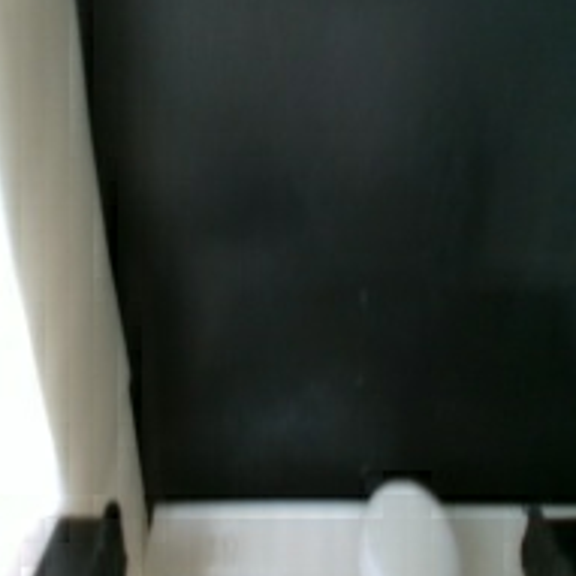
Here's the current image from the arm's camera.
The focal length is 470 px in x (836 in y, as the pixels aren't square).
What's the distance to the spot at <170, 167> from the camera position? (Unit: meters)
0.094
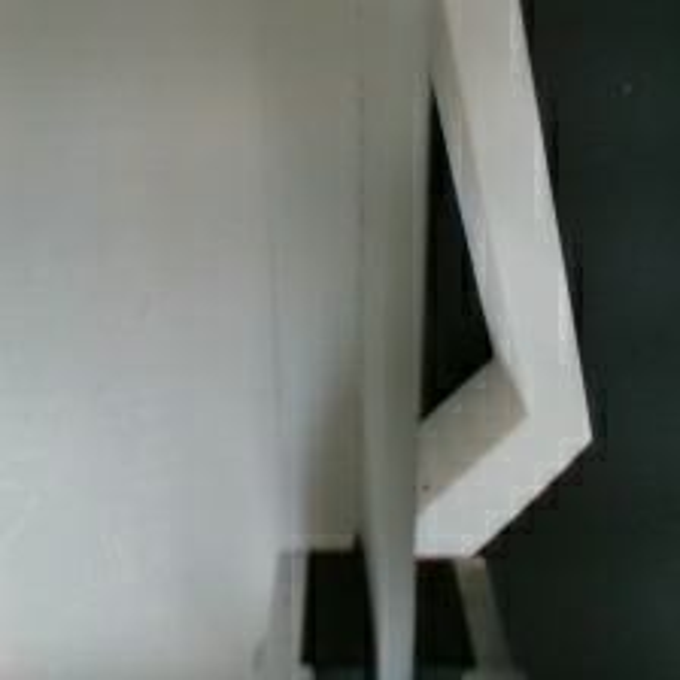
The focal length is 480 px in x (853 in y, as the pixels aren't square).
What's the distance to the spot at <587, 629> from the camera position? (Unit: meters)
0.231
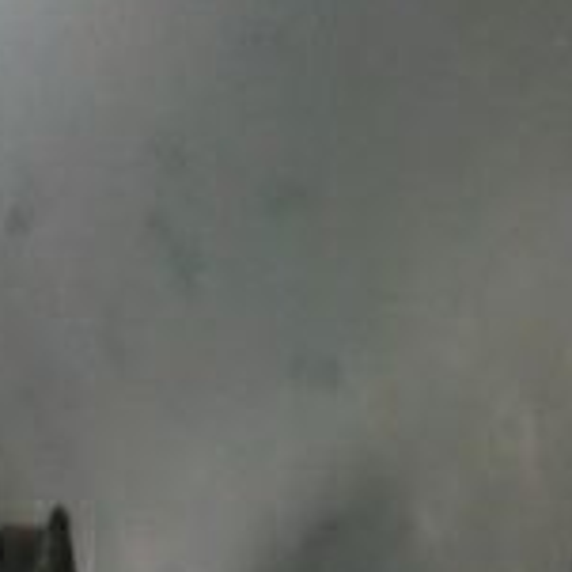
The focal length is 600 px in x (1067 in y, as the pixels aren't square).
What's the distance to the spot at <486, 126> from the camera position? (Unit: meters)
0.148
